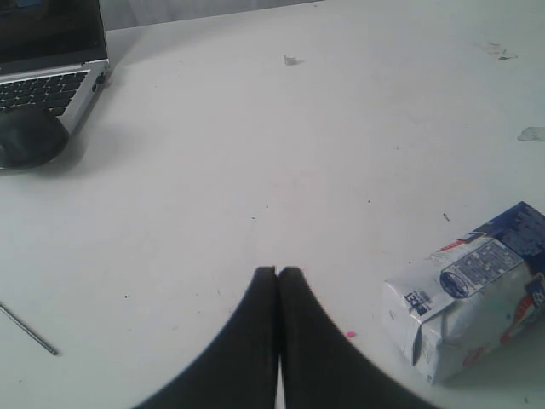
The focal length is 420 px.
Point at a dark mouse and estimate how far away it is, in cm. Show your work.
Position in the image: (29, 137)
Endpoints: (34, 106), (34, 166)
Size in the image = 166 − 106 = 60 px
Physical size ≈ 6.1 cm
Distance from the camera = focal length × physical size / size in the image = 420 × 6.1 / 60 = 42.7 cm
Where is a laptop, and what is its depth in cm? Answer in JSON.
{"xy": [47, 60], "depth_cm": 55.5}
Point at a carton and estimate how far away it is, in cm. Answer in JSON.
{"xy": [478, 295], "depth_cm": 19.1}
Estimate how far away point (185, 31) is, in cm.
68.4
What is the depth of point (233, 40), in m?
0.620
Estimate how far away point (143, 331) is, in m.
0.263
